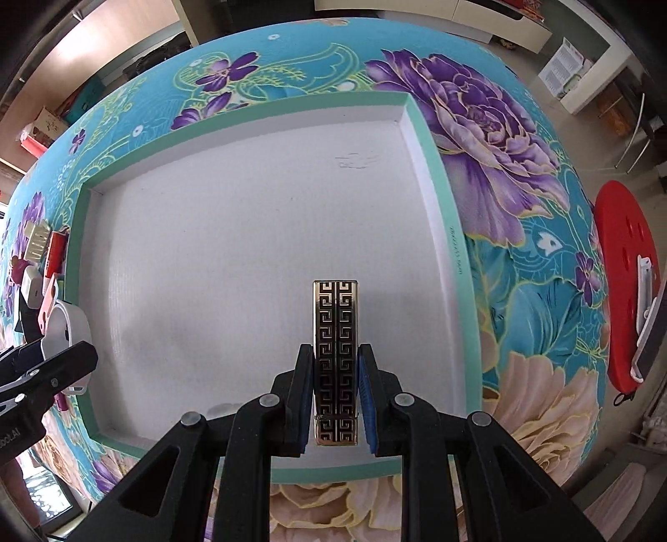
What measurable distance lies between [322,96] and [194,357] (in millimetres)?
190

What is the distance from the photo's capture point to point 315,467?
0.132 meters

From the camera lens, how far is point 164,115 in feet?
0.547

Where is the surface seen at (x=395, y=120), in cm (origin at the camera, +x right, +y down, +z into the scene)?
(4.7, -12.4, 15.7)

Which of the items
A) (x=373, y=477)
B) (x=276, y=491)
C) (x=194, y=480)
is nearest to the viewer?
(x=194, y=480)

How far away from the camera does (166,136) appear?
0.440 ft

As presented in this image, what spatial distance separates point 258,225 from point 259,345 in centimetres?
7.3

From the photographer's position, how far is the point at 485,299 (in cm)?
14.2

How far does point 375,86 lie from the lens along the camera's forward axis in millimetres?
162

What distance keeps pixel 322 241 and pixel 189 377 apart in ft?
0.407

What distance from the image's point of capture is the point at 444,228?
134 mm

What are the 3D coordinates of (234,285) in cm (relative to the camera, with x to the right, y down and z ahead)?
(-6.0, -0.1, 14.8)

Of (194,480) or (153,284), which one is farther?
(153,284)

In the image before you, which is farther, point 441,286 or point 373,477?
point 441,286

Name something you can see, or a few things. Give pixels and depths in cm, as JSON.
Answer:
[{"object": "slim gold-and-black patterned lighter", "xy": [336, 358], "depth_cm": 10.5}]

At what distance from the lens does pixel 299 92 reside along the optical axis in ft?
0.540

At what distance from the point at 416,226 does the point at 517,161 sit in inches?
4.80

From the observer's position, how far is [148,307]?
0.486ft
